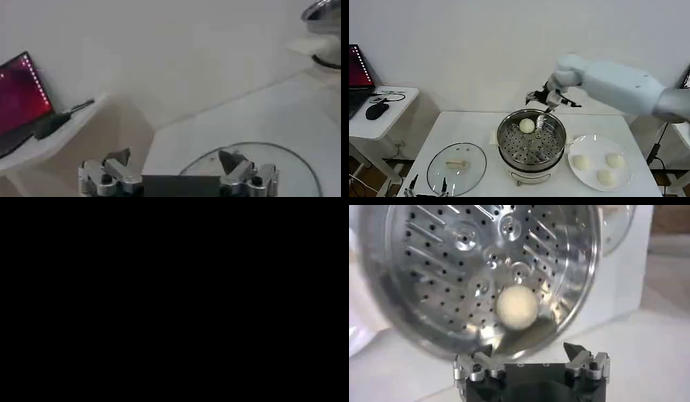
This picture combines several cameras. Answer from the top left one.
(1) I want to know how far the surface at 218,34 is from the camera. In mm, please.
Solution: 690 mm
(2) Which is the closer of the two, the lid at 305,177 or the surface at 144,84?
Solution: The lid at 305,177
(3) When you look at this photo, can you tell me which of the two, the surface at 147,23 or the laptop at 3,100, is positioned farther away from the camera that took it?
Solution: The laptop at 3,100
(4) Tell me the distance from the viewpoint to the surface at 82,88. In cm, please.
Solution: 81.2 cm
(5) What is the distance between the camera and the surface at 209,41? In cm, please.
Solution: 70.1 cm
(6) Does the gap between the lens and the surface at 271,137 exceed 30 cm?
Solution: Yes
